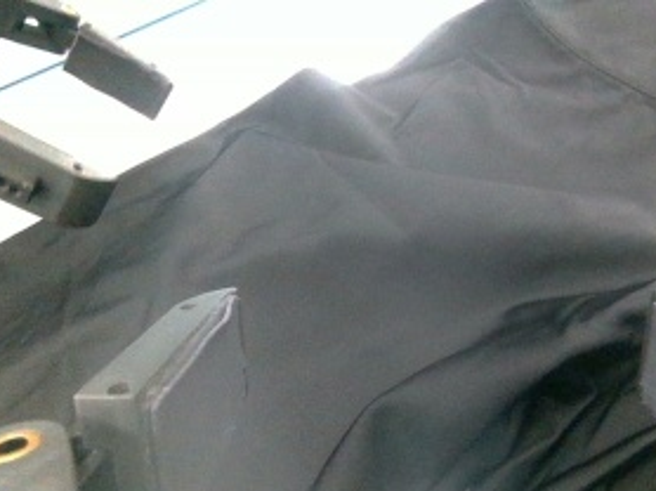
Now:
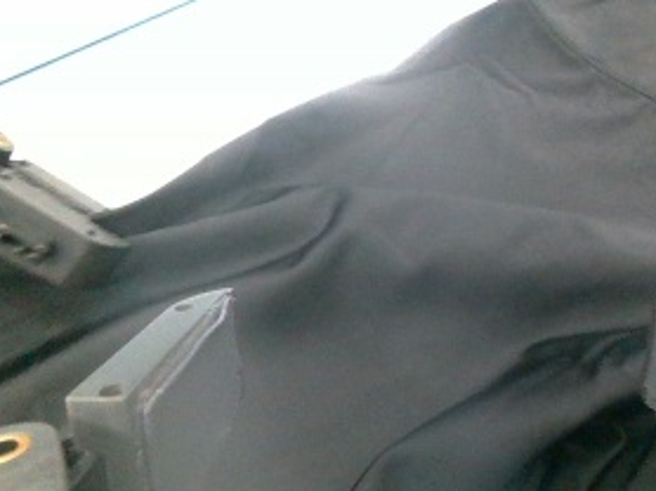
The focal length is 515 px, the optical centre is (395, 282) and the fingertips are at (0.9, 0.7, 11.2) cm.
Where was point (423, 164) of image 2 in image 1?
[417, 148]
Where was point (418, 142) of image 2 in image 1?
[413, 128]
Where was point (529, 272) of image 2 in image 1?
[511, 242]
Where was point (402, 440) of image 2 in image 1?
[388, 392]
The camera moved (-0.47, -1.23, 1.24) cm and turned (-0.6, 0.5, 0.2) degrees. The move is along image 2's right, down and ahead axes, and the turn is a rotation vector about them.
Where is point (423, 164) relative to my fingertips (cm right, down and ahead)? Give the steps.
Same point in image 1: (417, 148)
Lens distortion: small
With the camera's turn undone = (417, 148) rotated by (0.6, -0.5, -0.2) degrees = (412, 142)
Parallax in y = 142 - 164 = -22 px
Pixels from centre = 142 - 282 = -140 px
Depth = (focal length * move down - pixels from centre * move ahead) / parallax = (515 * (-1.23) - (-140) * 1.24) / (-22) = (-633.45 - (-173.6)) / (-22) = -459.85 / (-22) = 20.9 cm
Right of the camera = (x - centre x) * depth / focal length = (423 - 395) * 20.9 / 515 = 1.1 cm
Down from the camera = (y - centre y) * depth / focal length = (164 - 282) * 20.9 / 515 = -4.8 cm
Offset = (right, down, depth) - fingertips = (1.1, -4.8, 20.9) - (0.9, 0.7, 11.2) = (0.2, -5.5, 9.7) cm
Between the fingers? no
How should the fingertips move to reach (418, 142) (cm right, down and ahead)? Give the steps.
Same point in image 1: (413, 128)
Lens distortion: small
With the camera's turn undone = (413, 128) rotated by (0.6, -0.5, -0.2) degrees = (408, 122)
Parallax in y = 122 - 142 = -20 px
Pixels from centre = 122 - 282 = -160 px
Depth = (focal length * move down - pixels from centre * move ahead) / parallax = (515 * (-1.23) - (-160) * 1.24) / (-20) = (-633.45 - (-198.4)) / (-20) = -435.05 / (-20) = 21.8 cm
Right of the camera = (x - centre x) * depth / focal length = (418 - 395) * 21.8 / 515 = 1.0 cm
Down from the camera = (y - centre y) * depth / focal length = (142 - 282) * 21.8 / 515 = -5.9 cm
Offset = (right, down, depth) - fingertips = (1.0, -5.9, 21.8) - (0.9, 0.7, 11.2) = (0.1, -6.6, 10.6) cm
Between the fingers? no
